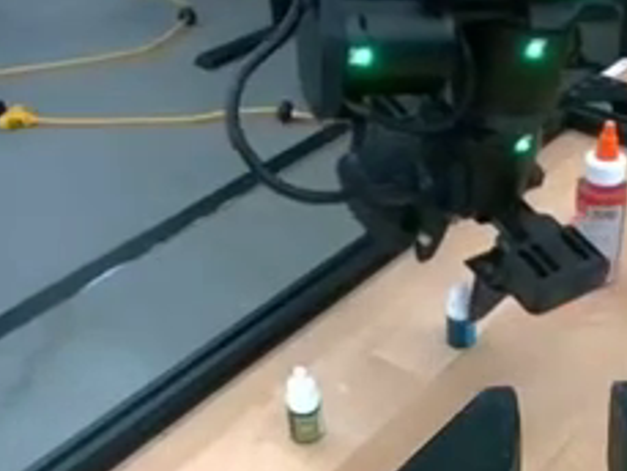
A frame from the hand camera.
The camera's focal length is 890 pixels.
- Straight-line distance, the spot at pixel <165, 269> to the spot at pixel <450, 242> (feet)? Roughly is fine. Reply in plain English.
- The vector from the spot at pixel <165, 269> to the spot at pixel <450, 242> has a length of 5 ft.
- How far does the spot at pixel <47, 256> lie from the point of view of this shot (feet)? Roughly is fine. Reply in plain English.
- The depth at the spot at pixel <47, 256> is 7 ft.
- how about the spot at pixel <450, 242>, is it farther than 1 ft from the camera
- yes
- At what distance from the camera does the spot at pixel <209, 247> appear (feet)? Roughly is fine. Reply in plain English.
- The range from the camera to the spot at pixel <209, 247> is 7 ft.
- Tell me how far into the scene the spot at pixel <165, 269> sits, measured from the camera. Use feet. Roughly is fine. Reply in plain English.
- The distance from the camera to the spot at pixel <165, 269> is 7 ft.
